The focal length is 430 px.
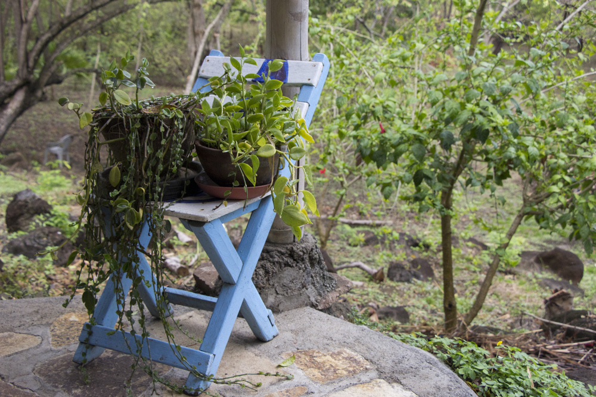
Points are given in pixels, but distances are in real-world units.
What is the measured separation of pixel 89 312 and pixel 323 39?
2408 mm

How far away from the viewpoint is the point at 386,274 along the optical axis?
17.0ft

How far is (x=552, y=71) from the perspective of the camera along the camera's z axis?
264 cm

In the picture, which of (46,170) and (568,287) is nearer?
(568,287)

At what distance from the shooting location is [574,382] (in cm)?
193

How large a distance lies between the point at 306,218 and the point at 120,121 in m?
0.76

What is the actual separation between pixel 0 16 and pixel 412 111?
21.1 ft

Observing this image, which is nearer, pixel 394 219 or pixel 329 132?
pixel 329 132

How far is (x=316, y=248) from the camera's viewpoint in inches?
103

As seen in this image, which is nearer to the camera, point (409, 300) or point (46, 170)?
point (409, 300)

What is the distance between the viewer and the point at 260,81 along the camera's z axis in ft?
7.00

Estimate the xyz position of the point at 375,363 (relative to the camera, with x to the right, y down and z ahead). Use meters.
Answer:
(0.34, 0.72, 1.89)

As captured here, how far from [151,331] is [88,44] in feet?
39.2

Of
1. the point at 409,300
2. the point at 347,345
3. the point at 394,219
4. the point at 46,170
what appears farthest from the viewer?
the point at 46,170

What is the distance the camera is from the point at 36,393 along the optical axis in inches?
63.4

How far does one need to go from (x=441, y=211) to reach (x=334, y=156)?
155 centimetres

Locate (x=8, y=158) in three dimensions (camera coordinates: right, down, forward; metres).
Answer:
(-5.70, -0.80, 8.51)

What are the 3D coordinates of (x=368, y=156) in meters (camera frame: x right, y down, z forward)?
(0.46, -0.27, 2.84)

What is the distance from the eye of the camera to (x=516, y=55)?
2.49 metres

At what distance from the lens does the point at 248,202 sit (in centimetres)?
171

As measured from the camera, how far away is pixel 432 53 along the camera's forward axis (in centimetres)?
353

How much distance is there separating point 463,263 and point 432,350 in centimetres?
337

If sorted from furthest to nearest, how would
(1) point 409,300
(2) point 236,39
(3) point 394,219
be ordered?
1. (2) point 236,39
2. (3) point 394,219
3. (1) point 409,300
